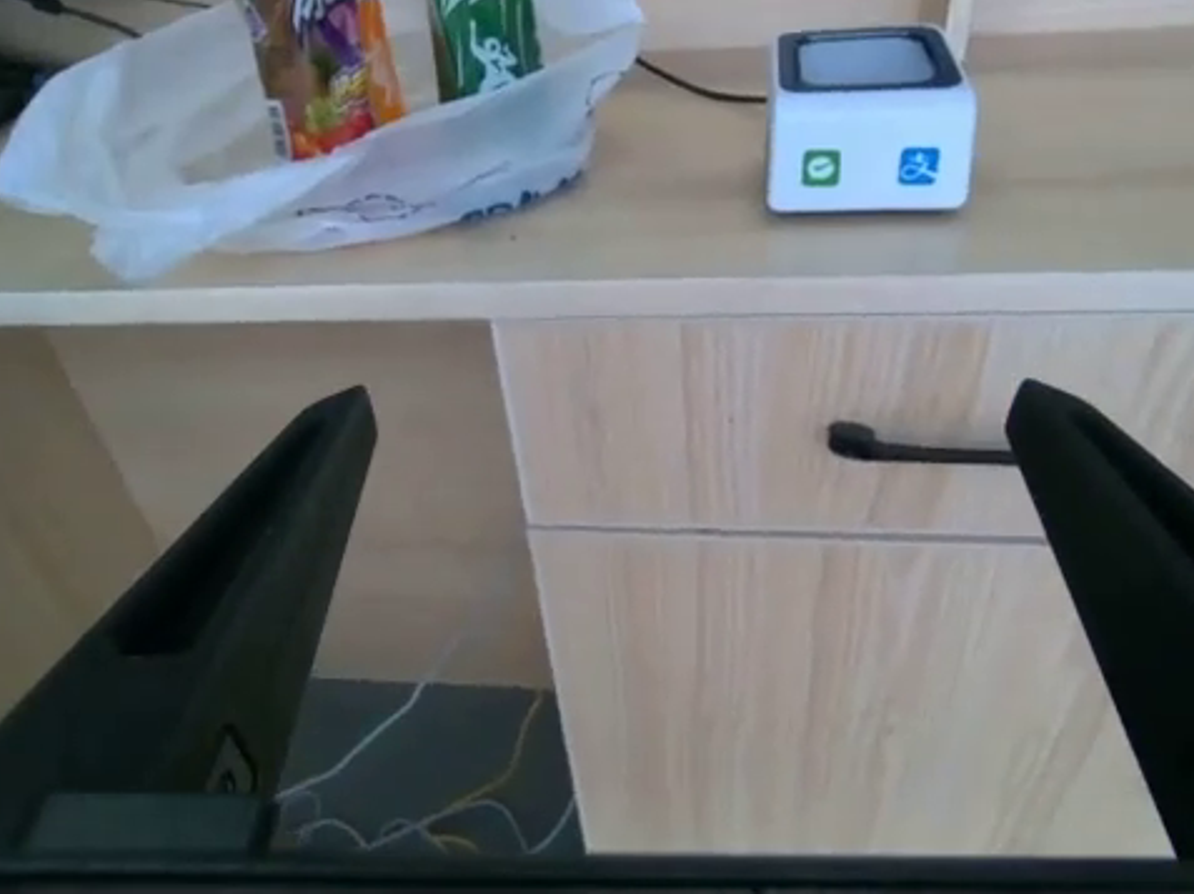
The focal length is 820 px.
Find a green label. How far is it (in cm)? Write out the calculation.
Location: (486, 41)
Edges: (437, 46), (537, 37)
Size in pixels = sqrt((537 - 437)^2 + (46 - 37)^2) = 100 px
True size: about 5.6 cm
Depth = focal length * true size / size in pixels = 820 * 5.6 / 100 = 45.9 cm
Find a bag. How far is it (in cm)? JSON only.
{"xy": [136, 154], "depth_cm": 43.9}
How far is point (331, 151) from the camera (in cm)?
41.7
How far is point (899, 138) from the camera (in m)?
0.390
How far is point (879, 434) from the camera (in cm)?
41.1
